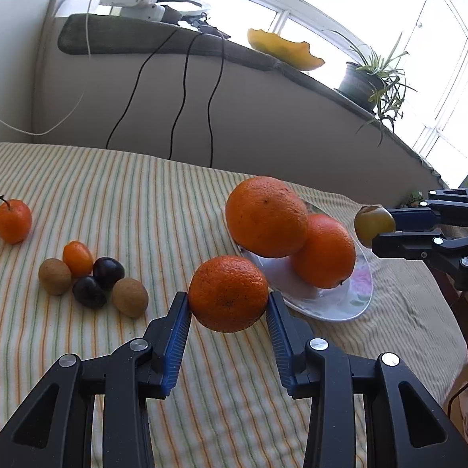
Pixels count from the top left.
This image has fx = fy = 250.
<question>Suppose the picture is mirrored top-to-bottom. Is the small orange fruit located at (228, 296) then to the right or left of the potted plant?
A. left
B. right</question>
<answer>A. left</answer>
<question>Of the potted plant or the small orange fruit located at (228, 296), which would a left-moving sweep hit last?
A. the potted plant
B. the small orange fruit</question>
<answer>B. the small orange fruit</answer>
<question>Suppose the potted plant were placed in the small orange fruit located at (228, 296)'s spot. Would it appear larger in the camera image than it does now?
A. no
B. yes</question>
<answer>B. yes</answer>
